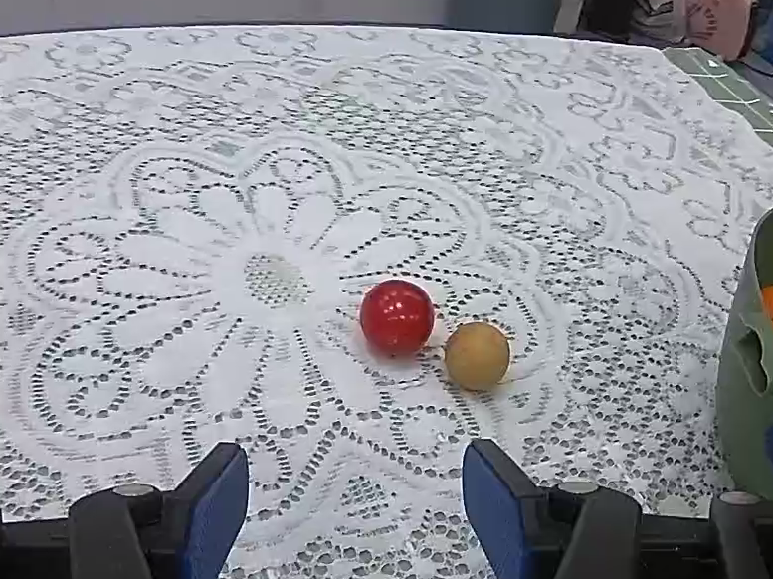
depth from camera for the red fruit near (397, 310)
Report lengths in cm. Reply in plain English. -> Along the camera's viewing axis, the red fruit near (397, 310) is 28.8 centimeters out.
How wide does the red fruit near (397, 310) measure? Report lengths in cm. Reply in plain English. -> The width across the red fruit near (397, 310) works out to 2.9 centimeters.
